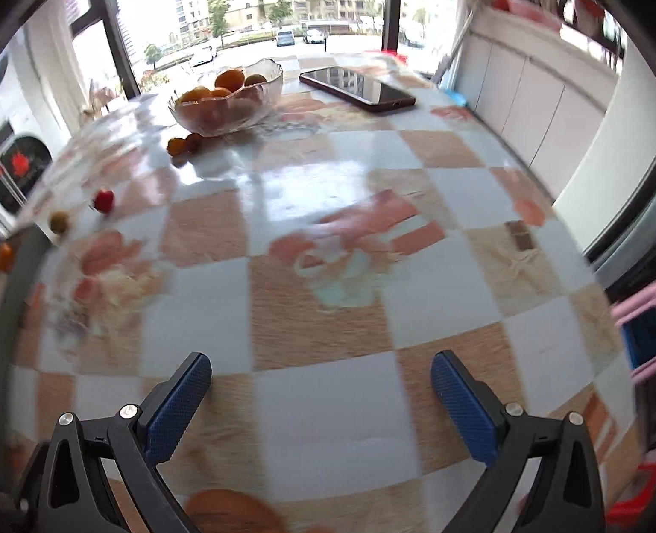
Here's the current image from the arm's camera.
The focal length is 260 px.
From the camera, how far is the spot at pixel (x=213, y=103)?
A: 8.8 centimetres B: 2.2 centimetres C: 4.4 centimetres D: 17.7 centimetres

D

Depth-wise, how much farther is the spot at pixel (x=124, y=176) than the spot at pixel (x=142, y=234)?
A: 1.7 centimetres B: 4.6 centimetres C: 2.8 centimetres D: 7.6 centimetres

B

please estimate depth for the spot at pixel (x=347, y=308)
A: 12.6 centimetres B: 5.8 centimetres C: 1.2 centimetres D: 2.7 centimetres

A

Out of the spot at pixel (x=326, y=482) and the spot at pixel (x=473, y=218), which is closer in?
A: the spot at pixel (x=473, y=218) B: the spot at pixel (x=326, y=482)

B

What's the range from the camera to the spot at pixel (x=304, y=174)?
A: 18.1 centimetres B: 9.7 centimetres

A

What's the straight distance from the spot at pixel (x=347, y=308) over to the spot at pixel (x=326, y=482)?
A: 26.9 centimetres B: 4.6 centimetres C: 14.9 centimetres D: 8.2 centimetres

D

